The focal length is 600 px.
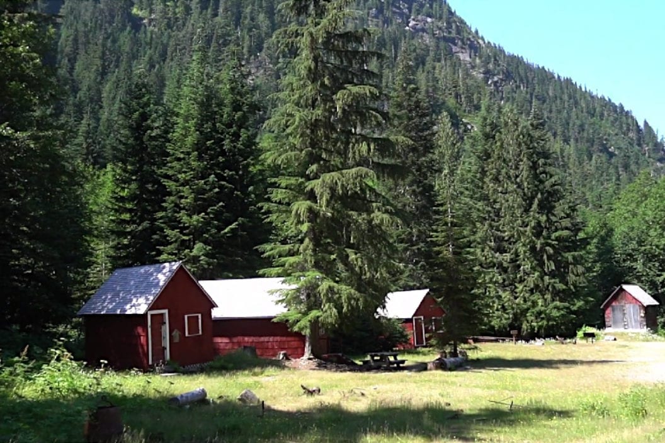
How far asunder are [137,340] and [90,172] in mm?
32159

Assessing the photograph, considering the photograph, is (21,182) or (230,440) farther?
(21,182)

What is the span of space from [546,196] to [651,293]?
21023 mm

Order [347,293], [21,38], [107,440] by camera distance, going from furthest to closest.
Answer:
[347,293], [21,38], [107,440]

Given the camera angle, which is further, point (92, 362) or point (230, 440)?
point (92, 362)

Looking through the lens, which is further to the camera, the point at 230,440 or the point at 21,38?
the point at 21,38

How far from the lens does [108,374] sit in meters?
20.3

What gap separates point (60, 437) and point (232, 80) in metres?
37.1

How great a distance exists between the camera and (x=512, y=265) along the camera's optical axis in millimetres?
53031

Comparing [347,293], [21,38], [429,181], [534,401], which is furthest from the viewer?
[429,181]

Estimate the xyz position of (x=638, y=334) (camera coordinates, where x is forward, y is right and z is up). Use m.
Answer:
(56.12, 28.79, -10.62)

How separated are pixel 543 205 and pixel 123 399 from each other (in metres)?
45.7

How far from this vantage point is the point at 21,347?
69.3 feet

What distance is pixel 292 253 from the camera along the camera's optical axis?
28.8m

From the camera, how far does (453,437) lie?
11.4 meters

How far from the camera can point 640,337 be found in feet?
177

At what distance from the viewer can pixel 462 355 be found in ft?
104

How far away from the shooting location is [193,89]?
47.1 meters

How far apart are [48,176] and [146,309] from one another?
6268mm

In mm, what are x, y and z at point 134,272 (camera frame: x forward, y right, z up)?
(26844, -8900, -2278)

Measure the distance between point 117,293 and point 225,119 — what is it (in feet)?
65.2

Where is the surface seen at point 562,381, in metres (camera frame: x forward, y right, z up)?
(22.30, 8.59, -5.96)

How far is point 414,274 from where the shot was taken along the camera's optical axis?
164 ft
